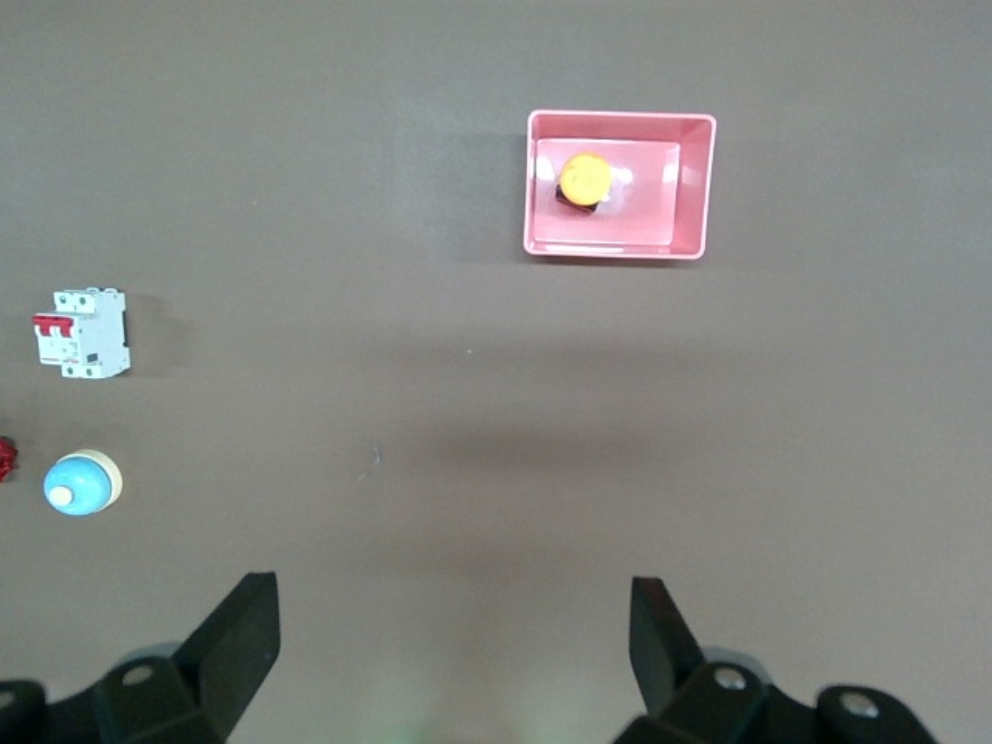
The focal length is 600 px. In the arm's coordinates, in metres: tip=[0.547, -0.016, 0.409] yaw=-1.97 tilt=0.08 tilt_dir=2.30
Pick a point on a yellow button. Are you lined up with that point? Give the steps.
Yellow button: at (586, 177)
Where the gripper would land: (499, 355)
Error right in the picture ≈ 0.071 m
Error up in the picture ≈ 0.150 m
Picture right, in the arm's axes = (cos(yaw), sin(yaw)) = (cos(-1.97), sin(-1.97)) = (-0.389, -0.921)
Picture up, in the arm's axes = (-sin(yaw), cos(yaw)) = (0.921, -0.389)
Move = error right * picture right + error up * picture up = 0.071 * (-0.389, -0.921) + 0.150 * (0.921, -0.389) = (0.111, -0.124) m
New position = tip + move = (0.547, -0.016) + (0.111, -0.124) = (0.658, -0.140) m
Length of the move = sqrt(0.111^2 + (-0.124)^2) = 0.166 m
Lined up (within 0.02 m)? 0.166 >= 0.02, so no
